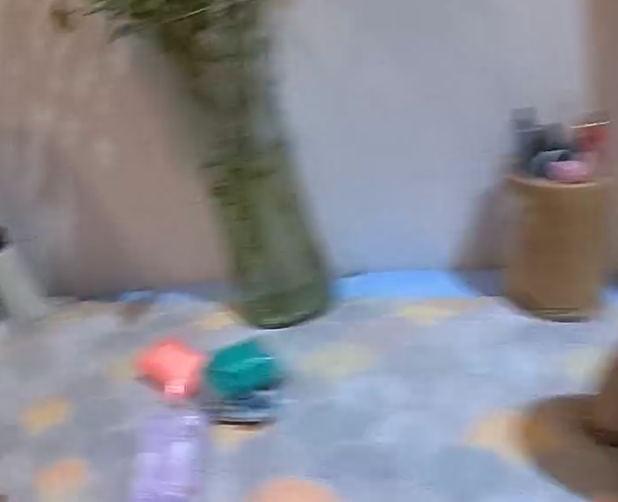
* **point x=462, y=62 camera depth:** 42.8 cm
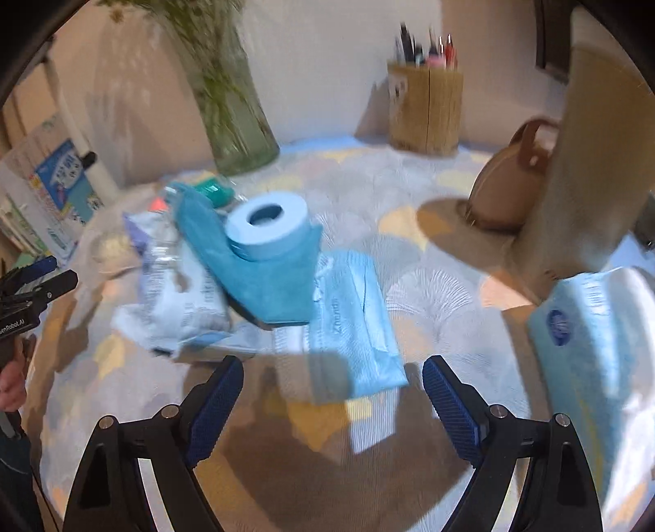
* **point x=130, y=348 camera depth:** 15.9 cm
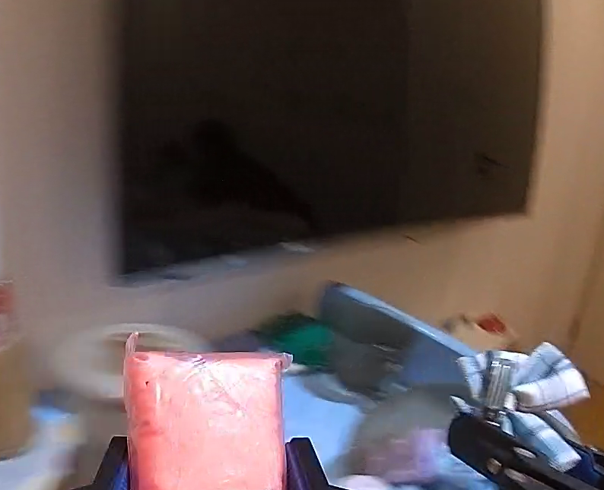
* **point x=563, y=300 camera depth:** 228.0 cm
